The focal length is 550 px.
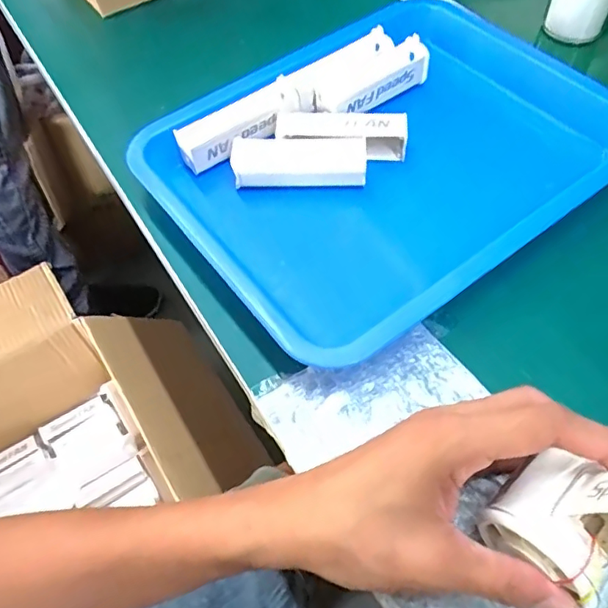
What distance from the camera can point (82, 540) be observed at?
288 mm

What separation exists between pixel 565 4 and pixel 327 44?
242mm

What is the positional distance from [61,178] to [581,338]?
0.97 meters

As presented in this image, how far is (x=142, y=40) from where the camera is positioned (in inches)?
25.80

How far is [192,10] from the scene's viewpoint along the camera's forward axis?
0.66 m

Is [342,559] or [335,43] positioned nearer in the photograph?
[342,559]

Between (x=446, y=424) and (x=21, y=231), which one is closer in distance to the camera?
(x=446, y=424)

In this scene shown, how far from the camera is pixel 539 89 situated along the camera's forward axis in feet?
1.52

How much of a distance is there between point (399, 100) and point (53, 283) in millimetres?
589

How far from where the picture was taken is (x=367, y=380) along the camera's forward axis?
33.8 centimetres

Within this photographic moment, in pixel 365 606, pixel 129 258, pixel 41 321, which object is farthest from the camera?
pixel 129 258

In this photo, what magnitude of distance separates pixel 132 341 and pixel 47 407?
193mm

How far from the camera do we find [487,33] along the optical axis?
19.46 inches

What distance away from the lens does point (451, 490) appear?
24.0cm

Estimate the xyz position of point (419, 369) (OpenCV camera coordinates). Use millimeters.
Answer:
(71, 41, 338)

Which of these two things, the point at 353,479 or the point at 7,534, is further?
the point at 7,534

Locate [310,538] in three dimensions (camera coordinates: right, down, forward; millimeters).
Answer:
(3, 104, 242)

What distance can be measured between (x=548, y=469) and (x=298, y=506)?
120 millimetres

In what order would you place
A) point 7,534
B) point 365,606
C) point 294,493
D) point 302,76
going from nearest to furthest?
point 294,493
point 7,534
point 302,76
point 365,606

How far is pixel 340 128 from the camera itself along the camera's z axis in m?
0.43

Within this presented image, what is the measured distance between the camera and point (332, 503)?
0.25 m

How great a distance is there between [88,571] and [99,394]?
631 millimetres

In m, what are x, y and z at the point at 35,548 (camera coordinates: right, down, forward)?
(-0.143, 0.131, 0.292)
